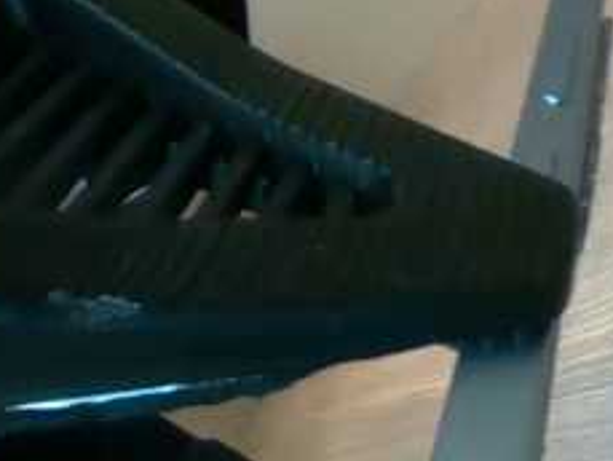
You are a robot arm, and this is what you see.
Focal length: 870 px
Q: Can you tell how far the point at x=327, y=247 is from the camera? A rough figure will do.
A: Around 0.06 m.
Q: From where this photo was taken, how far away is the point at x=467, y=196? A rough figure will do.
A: Around 0.07 m.
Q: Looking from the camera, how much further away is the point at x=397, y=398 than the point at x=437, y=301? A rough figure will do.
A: Around 0.47 m.
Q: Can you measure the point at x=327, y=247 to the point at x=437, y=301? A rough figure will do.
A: Around 0.01 m.
